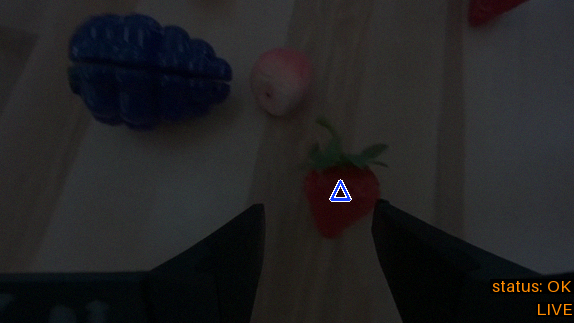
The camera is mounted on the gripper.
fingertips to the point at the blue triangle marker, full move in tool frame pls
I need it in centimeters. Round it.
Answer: 1cm right / 1cm up / 1cm forward
